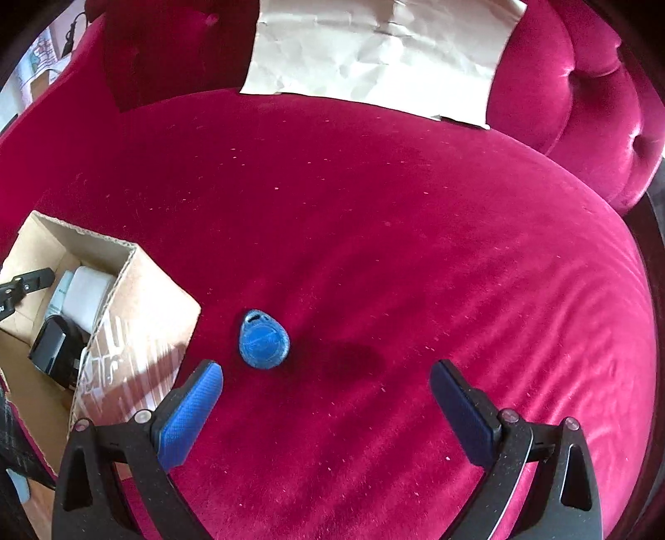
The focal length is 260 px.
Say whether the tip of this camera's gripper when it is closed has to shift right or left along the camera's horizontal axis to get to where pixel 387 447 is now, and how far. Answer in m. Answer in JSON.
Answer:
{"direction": "right", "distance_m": 0.030}

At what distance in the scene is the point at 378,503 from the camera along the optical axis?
99 mm

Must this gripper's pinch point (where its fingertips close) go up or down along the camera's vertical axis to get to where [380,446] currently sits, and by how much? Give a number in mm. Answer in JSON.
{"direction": "down", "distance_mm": 45}

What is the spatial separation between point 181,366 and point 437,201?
20.2 cm

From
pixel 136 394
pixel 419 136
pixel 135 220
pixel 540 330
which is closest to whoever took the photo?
pixel 136 394

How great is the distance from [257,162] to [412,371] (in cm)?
18.6

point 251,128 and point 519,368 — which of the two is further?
point 251,128

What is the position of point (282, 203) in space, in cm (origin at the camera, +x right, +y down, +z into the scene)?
(-3.1, -5.8, 16.4)

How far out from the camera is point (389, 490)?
0.102m

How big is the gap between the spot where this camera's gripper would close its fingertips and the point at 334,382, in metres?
0.013

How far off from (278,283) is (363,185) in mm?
93

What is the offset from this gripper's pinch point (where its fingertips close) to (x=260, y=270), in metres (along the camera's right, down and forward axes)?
(-0.041, -0.047, 0.017)

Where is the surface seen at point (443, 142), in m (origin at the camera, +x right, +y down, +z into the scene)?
(0.110, -0.141, 0.198)

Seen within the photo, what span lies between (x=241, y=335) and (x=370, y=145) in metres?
0.179

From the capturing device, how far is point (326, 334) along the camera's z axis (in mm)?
134

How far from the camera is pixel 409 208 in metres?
0.164

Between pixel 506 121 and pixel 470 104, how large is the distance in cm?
6.6

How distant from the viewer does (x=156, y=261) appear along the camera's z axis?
0.488 feet

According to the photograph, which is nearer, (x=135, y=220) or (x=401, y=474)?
(x=401, y=474)

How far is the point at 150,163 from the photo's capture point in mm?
192

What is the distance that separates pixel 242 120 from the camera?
210 mm

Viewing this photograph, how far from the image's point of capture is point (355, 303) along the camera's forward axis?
0.458 ft

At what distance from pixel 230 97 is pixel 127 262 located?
286 millimetres

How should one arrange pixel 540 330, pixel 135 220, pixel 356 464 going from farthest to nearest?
pixel 135 220 → pixel 540 330 → pixel 356 464

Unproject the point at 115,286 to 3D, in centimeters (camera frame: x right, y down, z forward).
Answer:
(-7.9, -0.1, 7.1)

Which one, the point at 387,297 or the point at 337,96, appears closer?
the point at 387,297

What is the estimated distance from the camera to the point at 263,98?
0.231m
